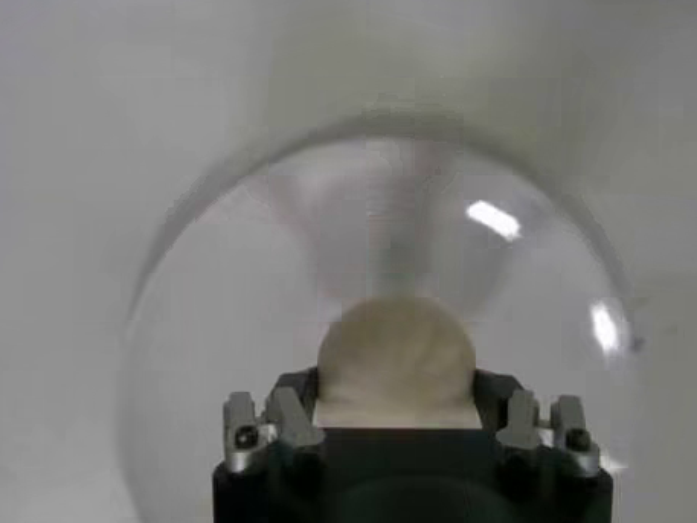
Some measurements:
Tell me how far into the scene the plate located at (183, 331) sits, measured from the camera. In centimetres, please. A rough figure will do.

Approx. 31 cm

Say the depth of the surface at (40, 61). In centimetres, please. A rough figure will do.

Approx. 30 cm

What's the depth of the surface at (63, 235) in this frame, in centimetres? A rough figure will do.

Approx. 31 cm

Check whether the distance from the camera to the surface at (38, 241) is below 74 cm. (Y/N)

Y

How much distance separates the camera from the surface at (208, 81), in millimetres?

Approx. 307 mm

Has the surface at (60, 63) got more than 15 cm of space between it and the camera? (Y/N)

Y

